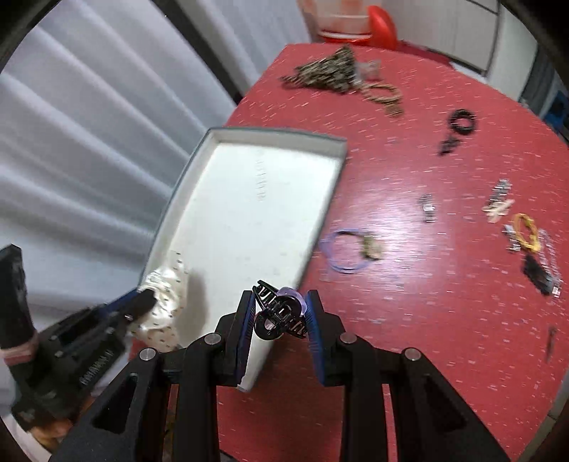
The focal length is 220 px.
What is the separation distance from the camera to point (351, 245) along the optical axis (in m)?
0.222

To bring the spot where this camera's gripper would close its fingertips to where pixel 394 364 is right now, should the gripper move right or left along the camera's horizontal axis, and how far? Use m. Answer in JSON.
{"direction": "right", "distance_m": 0.041}

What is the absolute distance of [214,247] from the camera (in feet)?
0.890

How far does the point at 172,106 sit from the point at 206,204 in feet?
0.917

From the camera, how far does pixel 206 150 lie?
305 mm

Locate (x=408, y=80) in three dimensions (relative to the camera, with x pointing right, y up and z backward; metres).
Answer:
(0.222, 0.278, -0.244)

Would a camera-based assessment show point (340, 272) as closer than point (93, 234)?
Yes

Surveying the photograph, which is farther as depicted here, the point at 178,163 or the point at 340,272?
the point at 178,163

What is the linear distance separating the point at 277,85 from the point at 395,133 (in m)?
0.231

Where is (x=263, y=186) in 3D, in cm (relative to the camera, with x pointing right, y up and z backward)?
(-1.8, 7.2, -26.9)

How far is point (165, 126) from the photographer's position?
0.386m

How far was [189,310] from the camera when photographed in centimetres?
26.3

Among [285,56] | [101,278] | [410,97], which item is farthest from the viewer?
[101,278]

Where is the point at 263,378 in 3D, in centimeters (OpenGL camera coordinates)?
(-1.7, -15.4, -21.6)

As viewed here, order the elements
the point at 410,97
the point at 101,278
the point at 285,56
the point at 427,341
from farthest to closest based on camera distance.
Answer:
the point at 101,278 > the point at 285,56 > the point at 410,97 > the point at 427,341

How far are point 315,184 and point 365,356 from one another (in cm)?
21.4

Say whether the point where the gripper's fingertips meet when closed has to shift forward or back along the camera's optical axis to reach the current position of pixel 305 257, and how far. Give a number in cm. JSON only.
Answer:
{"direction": "forward", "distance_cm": 10.2}

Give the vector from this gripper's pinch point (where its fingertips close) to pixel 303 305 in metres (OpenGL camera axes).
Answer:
(0.012, 0.005, 0.022)

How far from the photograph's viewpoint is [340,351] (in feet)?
0.232

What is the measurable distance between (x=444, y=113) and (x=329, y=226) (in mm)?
264

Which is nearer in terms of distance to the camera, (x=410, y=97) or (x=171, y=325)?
(x=171, y=325)

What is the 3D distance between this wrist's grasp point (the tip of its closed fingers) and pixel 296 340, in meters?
0.111

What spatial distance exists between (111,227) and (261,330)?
0.434 m

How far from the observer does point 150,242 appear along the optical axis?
0.476m

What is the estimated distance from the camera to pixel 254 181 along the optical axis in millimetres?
275

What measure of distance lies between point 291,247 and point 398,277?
0.119 metres

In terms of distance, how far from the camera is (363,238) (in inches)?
8.56
